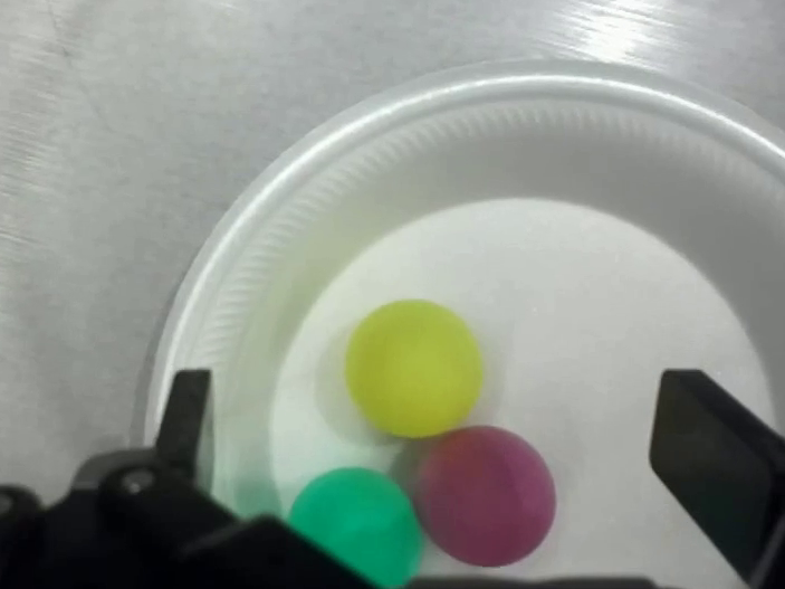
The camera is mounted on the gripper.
[request] If I want to set a napkin beside the green ball at (350, 514) on the side away from the purple ball at (484, 497), which side of the green ball at (350, 514) is that in the image, right or left?
[reply] left
[request] When the green ball at (350, 514) is pulled away from the purple ball at (484, 497), which side of the green ball at (350, 514) goes first, right or left?
[reply] left
